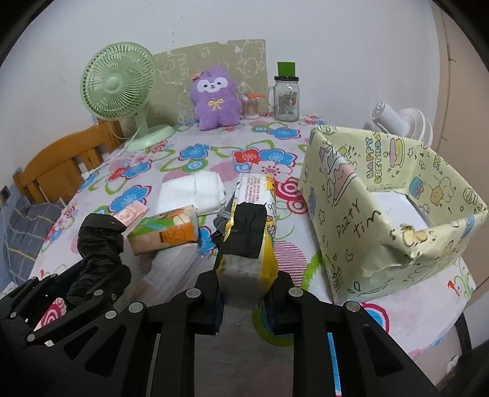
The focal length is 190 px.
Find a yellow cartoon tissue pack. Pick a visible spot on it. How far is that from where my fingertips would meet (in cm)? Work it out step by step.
Where the fingertips would meet: at (244, 261), depth ≈ 12.9 cm
Yellow cartoon tissue pack: at (247, 264), depth ≈ 7.6 cm
Ahead = object depth - fingertip depth = 7.6 - 12.9 = -5.3 cm
Right of the fingertips ≈ 0.1 cm
Down from the fingertips ≈ -1.4 cm
Total distance = √(ahead² + right² + down²) = √((-5.3)² + 0.1² + (-1.4)²) = 5.5 cm
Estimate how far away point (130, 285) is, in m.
0.161
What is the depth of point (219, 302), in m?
0.078
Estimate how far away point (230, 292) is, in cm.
8.3
